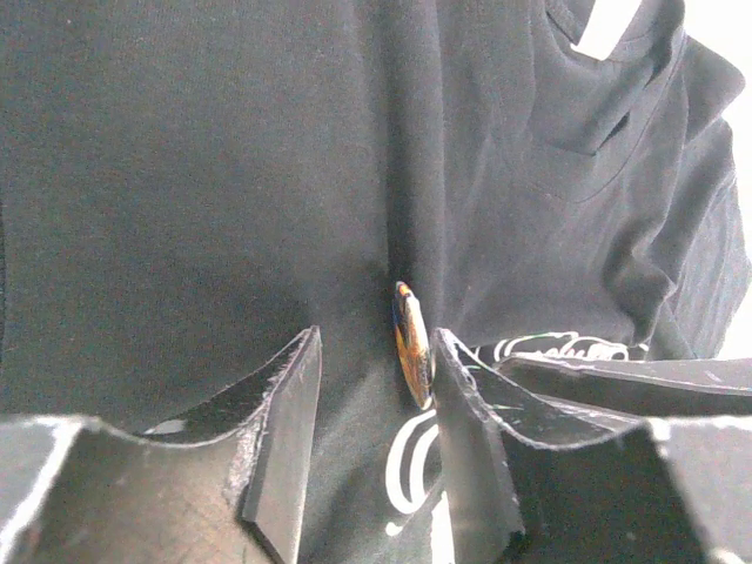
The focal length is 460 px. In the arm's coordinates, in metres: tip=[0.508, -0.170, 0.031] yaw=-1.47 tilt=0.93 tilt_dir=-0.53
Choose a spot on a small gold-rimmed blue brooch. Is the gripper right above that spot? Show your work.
Small gold-rimmed blue brooch: at (414, 349)
Going straight down, the gripper lands at: (350, 331)
Gap right in the picture ≈ 0.015 m
Gap up in the picture ≈ -0.005 m
Picture right, in the arm's axes = (cos(yaw), sin(yaw)) = (cos(-1.47), sin(-1.47)) = (0.101, -0.995)
Picture up, in the arm's axes = (-sin(yaw), cos(yaw)) = (0.995, 0.101)
Move = gap right * picture right + gap up * picture up = 0.015 * (0.101, -0.995) + (-0.005) * (0.995, 0.101) = (-0.003, -0.015) m
New position = tip + move = (0.508, -0.170) + (-0.003, -0.015) = (0.505, -0.185) m
Length of the move = sqrt((-0.003)^2 + (-0.015)^2) = 0.015 m
Lined up (within 0.02 m)? 0.015 < 0.02, so yes
